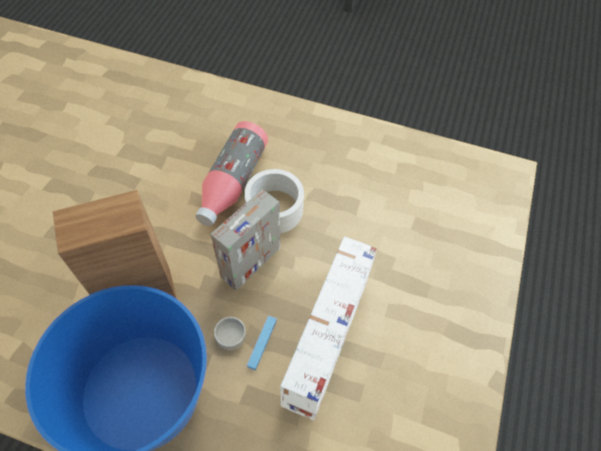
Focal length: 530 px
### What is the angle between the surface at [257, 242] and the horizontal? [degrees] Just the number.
90

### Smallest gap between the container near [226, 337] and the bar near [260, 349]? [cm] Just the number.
1.8

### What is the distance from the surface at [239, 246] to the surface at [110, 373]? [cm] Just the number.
24.7

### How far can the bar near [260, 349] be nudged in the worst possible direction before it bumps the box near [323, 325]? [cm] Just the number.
5.1

